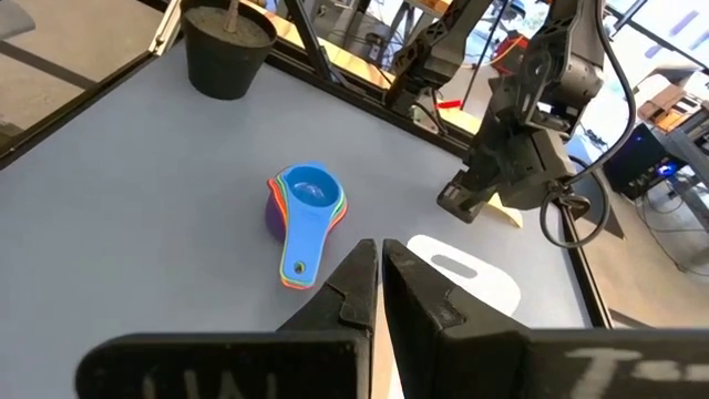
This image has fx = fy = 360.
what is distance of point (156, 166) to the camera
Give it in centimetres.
That's 39.7 cm.
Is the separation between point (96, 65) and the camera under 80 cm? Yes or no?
no
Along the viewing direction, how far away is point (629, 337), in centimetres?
Estimated at 3.6 cm.
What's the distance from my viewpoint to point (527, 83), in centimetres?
Around 35.7 cm.
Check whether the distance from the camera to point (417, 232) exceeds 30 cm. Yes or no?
yes
